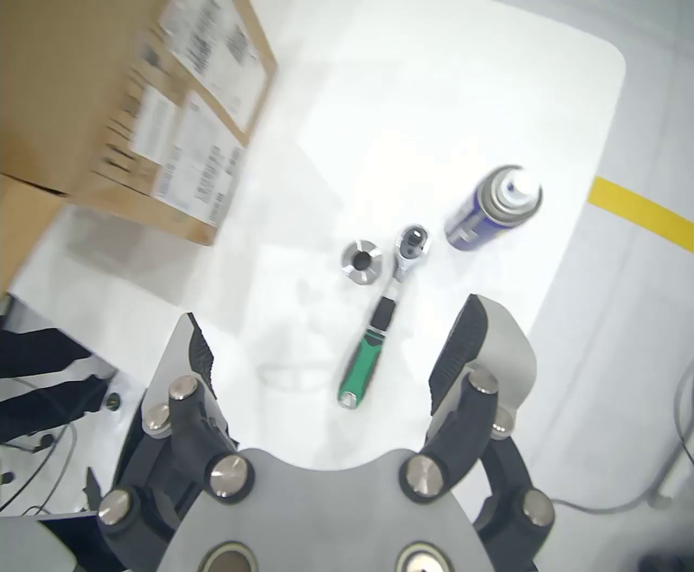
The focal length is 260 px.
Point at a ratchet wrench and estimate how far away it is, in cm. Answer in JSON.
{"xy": [413, 243], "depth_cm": 25.8}
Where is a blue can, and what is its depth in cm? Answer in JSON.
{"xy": [507, 197], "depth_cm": 17.1}
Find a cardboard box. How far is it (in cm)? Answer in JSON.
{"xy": [131, 106], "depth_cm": 18.1}
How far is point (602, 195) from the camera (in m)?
0.800
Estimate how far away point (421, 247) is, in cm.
25.6
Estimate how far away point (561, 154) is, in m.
0.262
